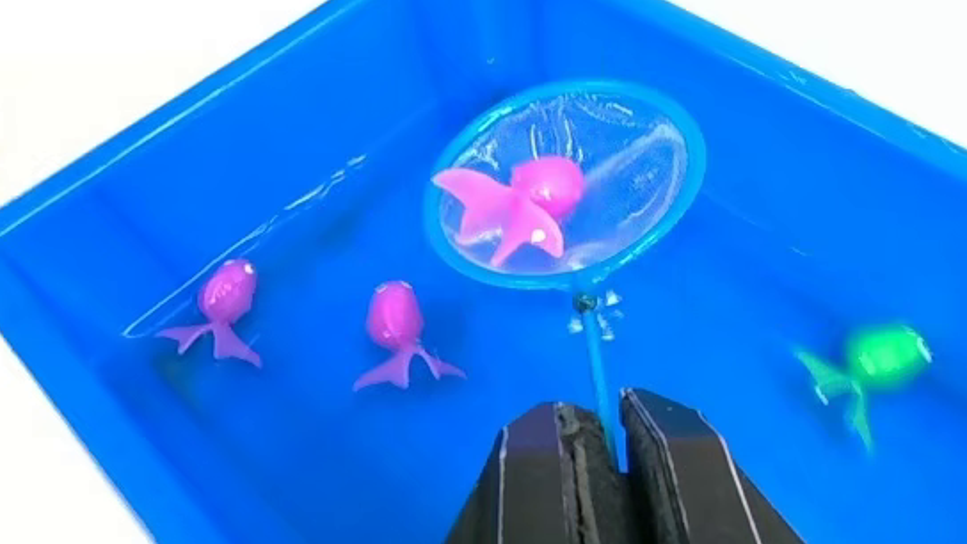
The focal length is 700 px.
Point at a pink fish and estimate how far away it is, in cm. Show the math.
Position in the image: (395, 320)
Edge pixels: (402, 281), (408, 367)
Size in the image = sqrt((408 - 402)^2 + (367 - 281)^2) = 86 px
Physical size: about 2.8 cm
Distance from the camera = focal length * physical size / size in the image = 700 * 2.8 / 86 = 22.8 cm
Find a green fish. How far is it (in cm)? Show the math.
Position in the image: (886, 356)
Edge pixels: (837, 396), (909, 327)
Size in the image = sqrt((909 - 837)^2 + (396 - 327)^2) = 100 px
Physical size: about 2.8 cm
Distance from the camera = focal length * physical size / size in the image = 700 * 2.8 / 100 = 19.6 cm
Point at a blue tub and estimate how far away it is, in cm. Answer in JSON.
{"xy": [297, 495], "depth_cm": 20.6}
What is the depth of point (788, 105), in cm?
18.9
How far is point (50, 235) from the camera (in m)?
0.20
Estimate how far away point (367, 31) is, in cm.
23.6
